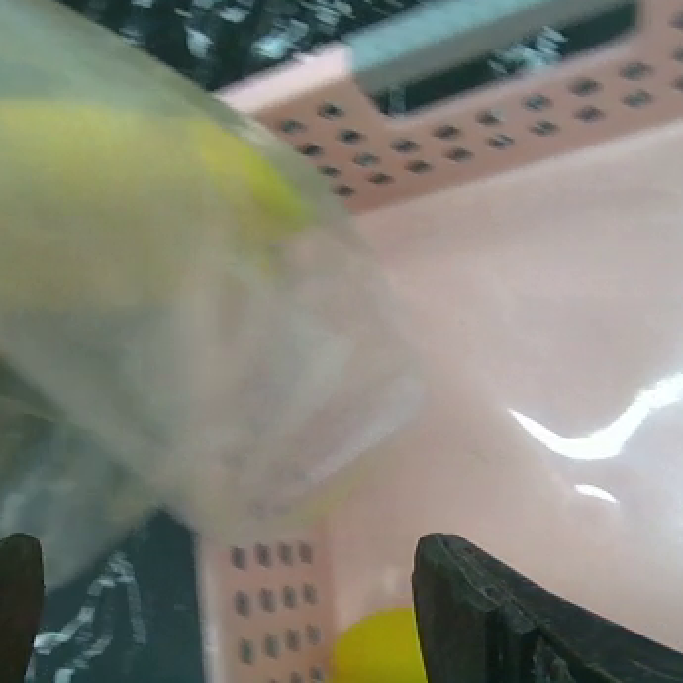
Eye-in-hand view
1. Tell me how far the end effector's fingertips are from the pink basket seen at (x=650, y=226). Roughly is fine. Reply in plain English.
roughly 20 centimeters
